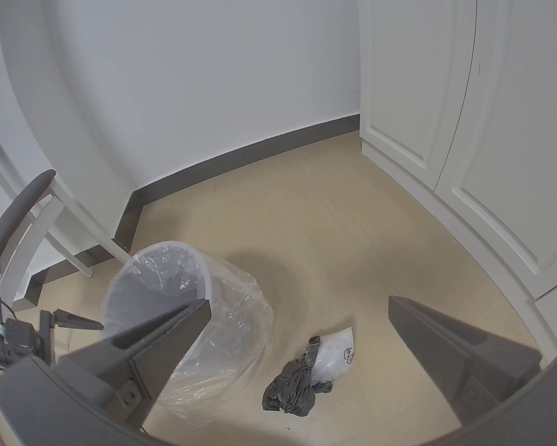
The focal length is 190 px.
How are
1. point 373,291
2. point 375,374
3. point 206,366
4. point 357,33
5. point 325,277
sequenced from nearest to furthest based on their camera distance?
point 206,366 → point 375,374 → point 373,291 → point 325,277 → point 357,33

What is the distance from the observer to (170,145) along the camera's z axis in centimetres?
72.4

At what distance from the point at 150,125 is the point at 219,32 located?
0.436 metres

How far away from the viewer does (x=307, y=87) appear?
703 mm

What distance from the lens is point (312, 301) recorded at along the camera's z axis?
0.449 meters

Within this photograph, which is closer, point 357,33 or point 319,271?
point 319,271

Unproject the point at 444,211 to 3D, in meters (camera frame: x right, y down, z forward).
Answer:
(0.481, -0.023, 0.446)

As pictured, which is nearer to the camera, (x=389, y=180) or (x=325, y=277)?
(x=325, y=277)

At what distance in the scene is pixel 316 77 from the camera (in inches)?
26.57

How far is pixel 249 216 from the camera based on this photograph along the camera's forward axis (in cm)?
67.7

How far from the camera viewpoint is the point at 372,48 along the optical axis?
41.5 cm

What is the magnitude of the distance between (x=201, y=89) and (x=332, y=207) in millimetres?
651

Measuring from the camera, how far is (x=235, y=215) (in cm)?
69.2

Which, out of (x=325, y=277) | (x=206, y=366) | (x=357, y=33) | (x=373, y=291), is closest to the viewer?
(x=206, y=366)

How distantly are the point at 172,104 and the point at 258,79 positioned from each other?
347 millimetres

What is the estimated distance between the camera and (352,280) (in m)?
0.456

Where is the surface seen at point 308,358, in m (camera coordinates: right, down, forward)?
(0.050, 0.248, 0.315)

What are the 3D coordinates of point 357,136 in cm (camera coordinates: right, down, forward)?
(40.4, -43.8, 88.5)

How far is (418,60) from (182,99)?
778 mm

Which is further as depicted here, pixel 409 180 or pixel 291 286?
pixel 409 180

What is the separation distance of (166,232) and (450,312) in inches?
36.57

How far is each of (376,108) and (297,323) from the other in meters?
0.695

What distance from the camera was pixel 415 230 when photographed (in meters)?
0.492
